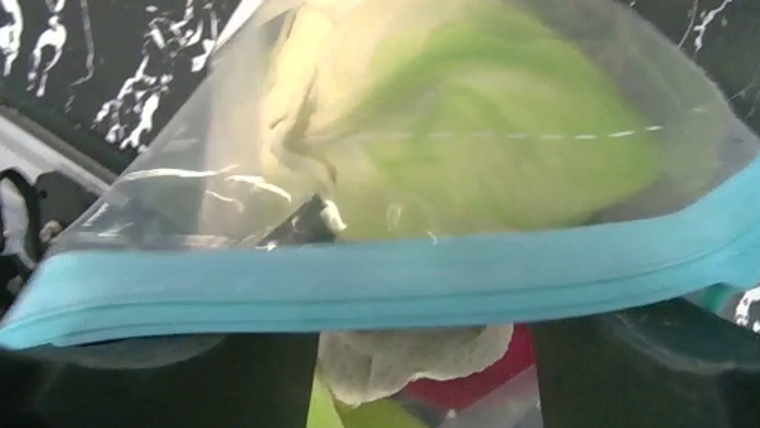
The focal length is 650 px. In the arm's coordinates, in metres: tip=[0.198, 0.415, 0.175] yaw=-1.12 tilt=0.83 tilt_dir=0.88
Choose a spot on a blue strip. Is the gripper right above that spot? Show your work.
Blue strip: at (398, 276)
Where the gripper would land: (572, 127)
Gap right in the picture ≈ 0.022 m, ignoring height (the point only appears left of the landing spot because of the viewpoint)
Gap up in the picture ≈ 0.008 m, ignoring height (the point only appears below the landing spot because of the viewpoint)
Picture right, in the arm's axes = (cos(yaw), sin(yaw)) = (cos(-1.12), sin(-1.12)) = (0.436, -0.900)
Picture up, in the arm's axes = (-sin(yaw), cos(yaw)) = (0.900, 0.436)
Move = gap right · picture right + gap up · picture up = 0.022 · (0.436, -0.900) + 0.008 · (0.900, 0.436) = (0.017, -0.016) m
New position = tip + move = (0.198, 0.415) + (0.017, -0.016) = (0.215, 0.399) m
Length of the move = √(0.017² + (-0.016)²) = 0.023 m
Lined up (within 0.02 m)? 0.023 ≥ 0.02, so no
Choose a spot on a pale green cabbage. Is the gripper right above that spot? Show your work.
Pale green cabbage: at (460, 117)
Where the gripper would land: (572, 127)
Gap right in the picture ≈ 0.021 m, ignoring height (the point only appears left of the landing spot because of the viewpoint)
Gap up in the picture ≈ 0.027 m
Picture right, in the arm's axes = (cos(yaw), sin(yaw)) = (cos(-1.12), sin(-1.12)) = (0.436, -0.900)
Picture up, in the arm's axes = (-sin(yaw), cos(yaw)) = (0.900, 0.436)
Move = gap right · picture right + gap up · picture up = 0.021 · (0.436, -0.900) + 0.027 · (0.900, 0.436) = (0.033, -0.007) m
New position = tip + move = (0.198, 0.415) + (0.033, -0.007) = (0.231, 0.408) m
Length of the move = √(0.033² + (-0.007)²) = 0.034 m
Lined up (within 0.02 m)? 0.034 ≥ 0.02, so no
